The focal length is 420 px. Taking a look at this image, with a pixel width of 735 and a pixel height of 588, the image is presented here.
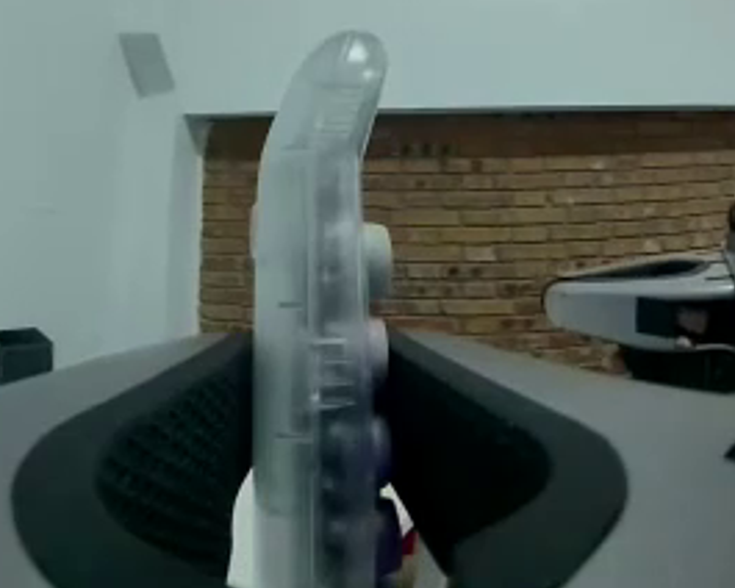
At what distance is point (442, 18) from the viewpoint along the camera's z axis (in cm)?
126.9

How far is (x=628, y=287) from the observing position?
211mm

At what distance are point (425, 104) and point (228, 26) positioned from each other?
81.0cm

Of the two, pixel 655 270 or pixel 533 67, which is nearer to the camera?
pixel 655 270

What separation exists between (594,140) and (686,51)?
0.532 metres

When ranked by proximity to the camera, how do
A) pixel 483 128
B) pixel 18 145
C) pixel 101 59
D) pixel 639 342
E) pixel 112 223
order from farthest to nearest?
1. pixel 483 128
2. pixel 112 223
3. pixel 101 59
4. pixel 18 145
5. pixel 639 342

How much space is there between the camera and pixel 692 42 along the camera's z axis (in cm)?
127.0

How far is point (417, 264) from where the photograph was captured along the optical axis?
1.600 metres

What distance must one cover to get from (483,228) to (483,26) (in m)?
0.753

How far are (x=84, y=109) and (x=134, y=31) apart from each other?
1.129ft

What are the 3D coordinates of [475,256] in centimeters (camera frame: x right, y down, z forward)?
(40.4, -12.8, 159.0)

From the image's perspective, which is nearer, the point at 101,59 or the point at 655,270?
the point at 655,270

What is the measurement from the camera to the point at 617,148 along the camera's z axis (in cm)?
150.0

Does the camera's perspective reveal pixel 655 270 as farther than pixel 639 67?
No

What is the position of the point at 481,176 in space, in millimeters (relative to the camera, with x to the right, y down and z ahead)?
(437, -423, 1534)

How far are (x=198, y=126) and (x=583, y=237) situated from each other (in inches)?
61.96

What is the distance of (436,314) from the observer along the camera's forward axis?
1.632 m

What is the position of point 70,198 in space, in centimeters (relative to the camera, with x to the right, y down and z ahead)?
(-86.7, -22.3, 103.9)

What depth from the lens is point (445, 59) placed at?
4.274ft

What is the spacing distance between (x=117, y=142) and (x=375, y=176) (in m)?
0.952

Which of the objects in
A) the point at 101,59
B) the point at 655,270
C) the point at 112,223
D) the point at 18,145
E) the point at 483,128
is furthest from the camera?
the point at 483,128

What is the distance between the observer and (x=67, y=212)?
1042 millimetres

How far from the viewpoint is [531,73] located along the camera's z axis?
1309 millimetres
